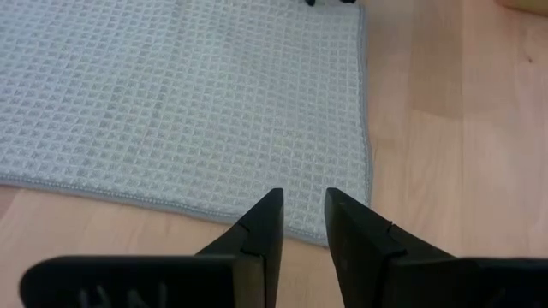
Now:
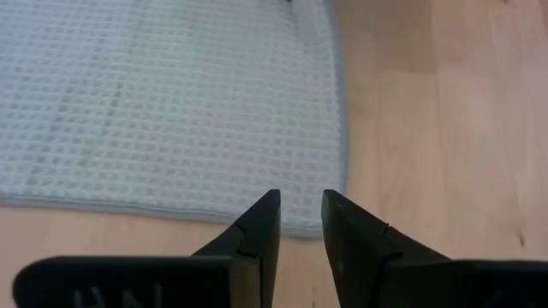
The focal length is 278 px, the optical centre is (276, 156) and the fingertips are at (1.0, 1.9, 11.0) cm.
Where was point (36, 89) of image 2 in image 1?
[86, 86]
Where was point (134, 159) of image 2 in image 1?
[176, 161]
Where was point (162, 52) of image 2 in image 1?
[201, 62]
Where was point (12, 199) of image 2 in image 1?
[63, 188]
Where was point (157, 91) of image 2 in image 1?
[198, 98]
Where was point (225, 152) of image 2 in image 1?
[260, 162]
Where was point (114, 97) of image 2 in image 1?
[158, 101]
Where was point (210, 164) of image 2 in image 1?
[246, 172]
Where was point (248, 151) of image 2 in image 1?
[282, 163]
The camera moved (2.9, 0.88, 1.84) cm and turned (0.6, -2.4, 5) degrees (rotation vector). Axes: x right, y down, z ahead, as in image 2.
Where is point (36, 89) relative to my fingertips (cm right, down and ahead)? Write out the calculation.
In image 1: (86, 86)
Lens distortion: small
Without the rotation = (86, 86) rotated by (-0.6, 2.4, -5) degrees = (98, 107)
Shift in x = 98 − 36 = 62 px
Pixels from centre = 98 − 276 = -178 px
Depth = (focal length × move right − pixels from centre × move ahead) / shift = (278 × 2.9 − (-178) × 1.84) / 62 = (806.2 − (-327.52)) / 62 = 1133.72 / 62 = 18.3 cm
Right of the camera ≈ -16.0 cm
Down from the camera ≈ -4.5 cm
Offset = (right, down, depth) − fingertips = (-16.0, -4.5, 18.3) − (1.0, 1.9, 11.0) = (-17.0, -6.4, 7.3) cm
If I closed now, would that point be between the fingertips? no
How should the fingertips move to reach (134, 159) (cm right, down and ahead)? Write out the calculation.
In image 1: (176, 161)
Lens distortion: small
Without the rotation = (176, 161) rotated by (-0.6, 2.4, -5) degrees = (190, 172)
Shift in x = 190 − 134 = 56 px
Pixels from centre = 190 − 276 = -86 px
Depth = (focal length × move right − pixels from centre × move ahead) / shift = (278 × 2.9 − (-86) × 1.84) / 56 = (806.2 − (-158.24)) / 56 = 964.44 / 56 = 17.2 cm
Right of the camera = (x − centre x) × depth / focal length = (134 − 276) × 17.2 / 278 = -8.8 cm
Down from the camera = (y − centre y) × depth / focal length = (159 − 156) × 17.2 / 278 = 0.2 cm
Offset = (right, down, depth) − fingertips = (-8.8, 0.2, 17.2) − (1.0, 1.9, 11.0) = (-9.8, -1.7, 6.2) cm
If I closed now, would that point be between the fingertips? no
